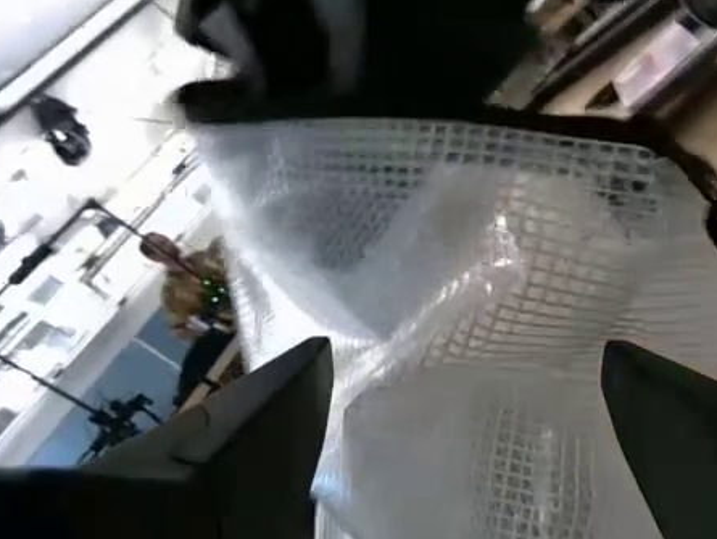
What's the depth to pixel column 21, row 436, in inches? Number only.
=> 120.2
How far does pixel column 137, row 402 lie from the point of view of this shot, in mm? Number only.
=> 3031
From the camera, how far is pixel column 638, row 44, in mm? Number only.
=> 505
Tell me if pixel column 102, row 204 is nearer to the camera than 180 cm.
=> no
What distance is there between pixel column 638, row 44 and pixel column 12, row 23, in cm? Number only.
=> 310.3
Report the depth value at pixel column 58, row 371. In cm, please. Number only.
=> 317.1
